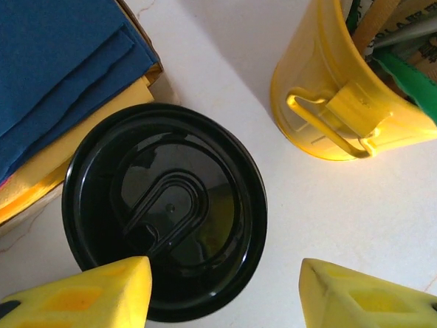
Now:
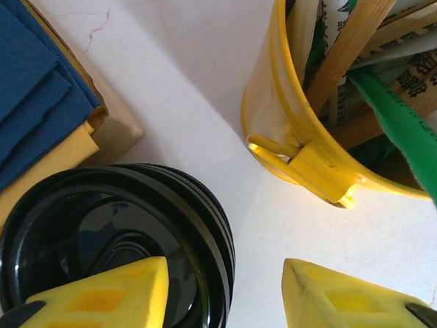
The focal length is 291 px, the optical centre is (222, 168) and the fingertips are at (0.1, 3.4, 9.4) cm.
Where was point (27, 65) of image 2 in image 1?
[98, 24]
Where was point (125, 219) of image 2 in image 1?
[172, 160]
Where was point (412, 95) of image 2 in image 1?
[432, 61]
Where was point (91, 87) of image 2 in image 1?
[150, 47]
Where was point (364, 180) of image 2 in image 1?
[392, 113]
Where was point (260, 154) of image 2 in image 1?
[295, 110]
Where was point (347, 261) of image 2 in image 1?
[361, 230]
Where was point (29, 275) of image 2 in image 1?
[88, 201]
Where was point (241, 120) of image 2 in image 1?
[270, 95]
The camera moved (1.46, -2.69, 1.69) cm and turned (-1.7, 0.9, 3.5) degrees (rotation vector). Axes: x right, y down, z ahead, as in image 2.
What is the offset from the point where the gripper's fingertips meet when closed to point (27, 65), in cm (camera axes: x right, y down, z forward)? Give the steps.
Same point in image 1: (98, 24)
Lens distortion: small
With the camera's turn undone = (98, 24) rotated by (1.7, -0.9, -3.5) degrees = (82, 20)
Parallax in x = 82 - 27 = 55 px
Pixels from centre = 82 - 222 = -140 px
Depth = (focal length * move right - pixels from centre * move ahead) / parallax = (291 * 1.46 - (-140) * 1.69) / 55 = (424.86 - (-236.6)) / 55 = 661.46 / 55 = 12.0 cm
Right of the camera = (x - centre x) * depth / focal length = (27 - 222) * 12.0 / 291 = -8.0 cm
Down from the camera = (y - centre y) * depth / focal length = (65 - 168) * 12.0 / 291 = -4.2 cm
Offset = (right, down, depth) - fingertips = (-8.0, -4.2, 12.0) - (0.1, 3.4, 9.4) = (-8.1, -7.6, 2.6) cm
Is that point where the fingertips would close? no
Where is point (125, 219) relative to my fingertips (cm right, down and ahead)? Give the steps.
Same point in image 1: (172, 160)
Lens distortion: small
With the camera's turn undone = (172, 160) rotated by (1.7, -0.9, -3.5) degrees = (167, 155)
Parallax in y = 155 - 219 = -64 px
Pixels from centre = 155 - 168 = -13 px
Depth = (focal length * move down - pixels from centre * move ahead) / parallax = (291 * (-2.69) - (-13) * 1.69) / (-64) = (-782.79 - (-21.97)) / (-64) = -760.82 / (-64) = 11.9 cm
Right of the camera = (x - centre x) * depth / focal length = (125 - 222) * 11.9 / 291 = -4.0 cm
Down from the camera = (y - centre y) * depth / focal length = (219 - 168) * 11.9 / 291 = 2.1 cm
Offset = (right, down, depth) - fingertips = (-4.0, 2.1, 11.9) - (0.1, 3.4, 9.4) = (-4.1, -1.3, 2.5) cm
Is that point where the fingertips would close? no
